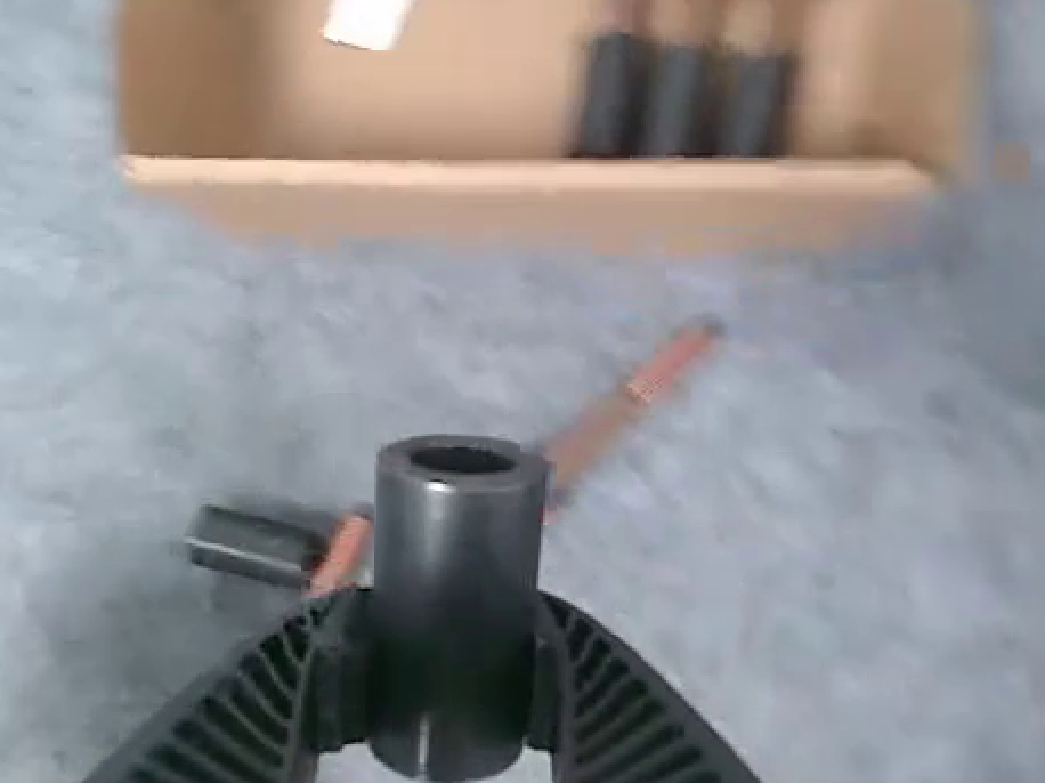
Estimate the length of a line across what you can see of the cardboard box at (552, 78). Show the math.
Real span ≈ 19.9 cm
Edges: (117, 78), (975, 78)
Apparent span = 975 − 117 = 858 px
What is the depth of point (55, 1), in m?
0.322
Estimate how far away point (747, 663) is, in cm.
28.9
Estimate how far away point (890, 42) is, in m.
0.263
